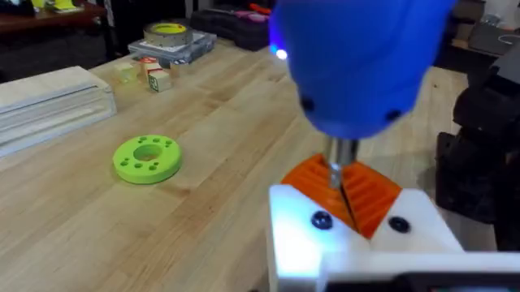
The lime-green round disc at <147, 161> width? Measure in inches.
3.4 in
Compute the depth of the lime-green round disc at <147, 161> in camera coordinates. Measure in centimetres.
39.1 cm
